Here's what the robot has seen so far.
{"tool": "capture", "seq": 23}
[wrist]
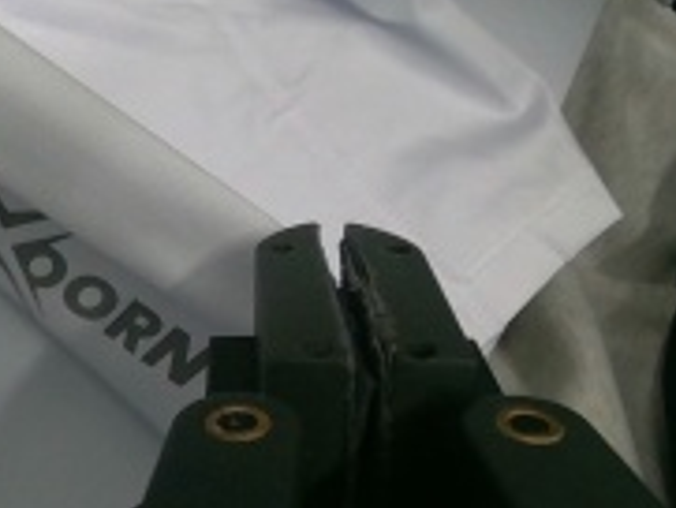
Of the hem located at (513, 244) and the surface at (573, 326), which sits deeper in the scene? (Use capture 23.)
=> The surface at (573, 326)
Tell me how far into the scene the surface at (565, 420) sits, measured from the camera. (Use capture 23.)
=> 8 cm
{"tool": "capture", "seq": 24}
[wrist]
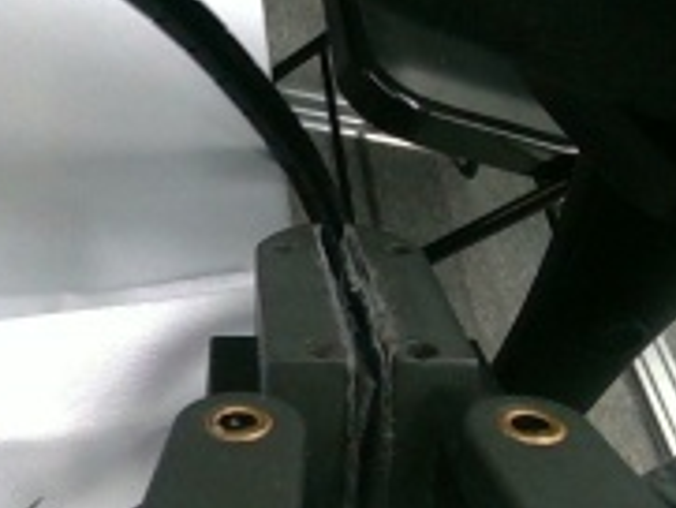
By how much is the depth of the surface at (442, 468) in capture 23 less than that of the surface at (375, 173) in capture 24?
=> 119 cm
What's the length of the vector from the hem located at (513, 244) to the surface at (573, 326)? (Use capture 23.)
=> 11 cm
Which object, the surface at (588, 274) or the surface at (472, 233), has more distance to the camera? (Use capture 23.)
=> The surface at (588, 274)
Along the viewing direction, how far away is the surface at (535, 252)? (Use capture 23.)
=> 19 cm
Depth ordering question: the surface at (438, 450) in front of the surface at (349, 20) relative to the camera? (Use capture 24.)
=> Yes
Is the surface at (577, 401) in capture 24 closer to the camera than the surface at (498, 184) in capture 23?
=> No
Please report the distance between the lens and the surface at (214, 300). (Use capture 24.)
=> 17 cm
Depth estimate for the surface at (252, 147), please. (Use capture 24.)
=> 21 cm
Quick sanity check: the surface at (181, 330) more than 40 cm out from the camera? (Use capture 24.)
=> No
